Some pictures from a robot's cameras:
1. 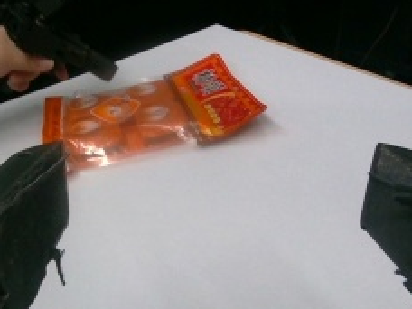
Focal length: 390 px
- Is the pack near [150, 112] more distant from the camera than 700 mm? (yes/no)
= No
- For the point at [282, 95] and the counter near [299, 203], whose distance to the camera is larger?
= point at [282, 95]
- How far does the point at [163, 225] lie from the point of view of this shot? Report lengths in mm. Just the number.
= 351
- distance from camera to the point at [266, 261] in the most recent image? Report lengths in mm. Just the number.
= 312
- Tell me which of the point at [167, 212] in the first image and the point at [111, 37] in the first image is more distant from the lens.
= point at [111, 37] in the first image
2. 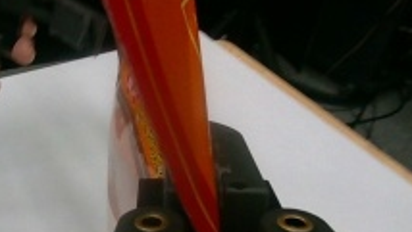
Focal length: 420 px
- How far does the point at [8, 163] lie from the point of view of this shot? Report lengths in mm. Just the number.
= 423
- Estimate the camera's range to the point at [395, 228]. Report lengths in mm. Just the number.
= 447
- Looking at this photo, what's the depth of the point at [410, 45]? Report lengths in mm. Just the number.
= 1774
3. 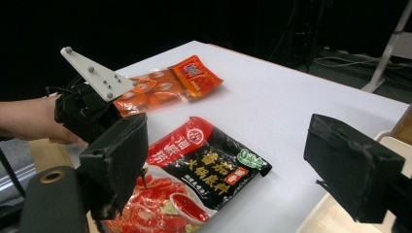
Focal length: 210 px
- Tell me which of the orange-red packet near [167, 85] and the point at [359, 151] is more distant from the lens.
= orange-red packet near [167, 85]
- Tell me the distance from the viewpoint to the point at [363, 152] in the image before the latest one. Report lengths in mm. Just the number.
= 539
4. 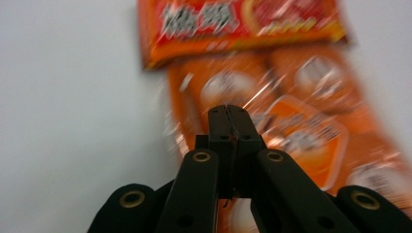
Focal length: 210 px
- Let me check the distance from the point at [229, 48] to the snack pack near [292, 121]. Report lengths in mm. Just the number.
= 76
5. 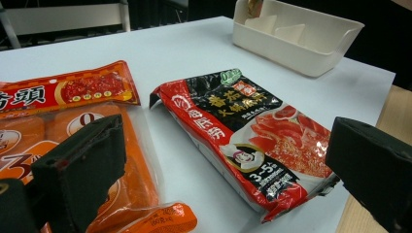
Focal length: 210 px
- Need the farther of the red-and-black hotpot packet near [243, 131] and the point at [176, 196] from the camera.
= red-and-black hotpot packet near [243, 131]
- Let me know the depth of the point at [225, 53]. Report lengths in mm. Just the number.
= 449
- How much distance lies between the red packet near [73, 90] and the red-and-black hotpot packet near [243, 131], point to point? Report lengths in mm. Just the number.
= 211
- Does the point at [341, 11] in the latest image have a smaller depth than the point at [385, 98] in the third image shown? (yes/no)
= No
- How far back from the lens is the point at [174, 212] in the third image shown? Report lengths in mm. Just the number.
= 235
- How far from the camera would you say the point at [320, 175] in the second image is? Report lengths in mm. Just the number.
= 492
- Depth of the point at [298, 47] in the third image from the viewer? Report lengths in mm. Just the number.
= 1749
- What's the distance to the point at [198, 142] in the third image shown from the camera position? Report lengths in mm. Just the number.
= 311
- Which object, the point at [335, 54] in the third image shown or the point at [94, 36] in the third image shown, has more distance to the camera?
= point at [335, 54] in the third image shown
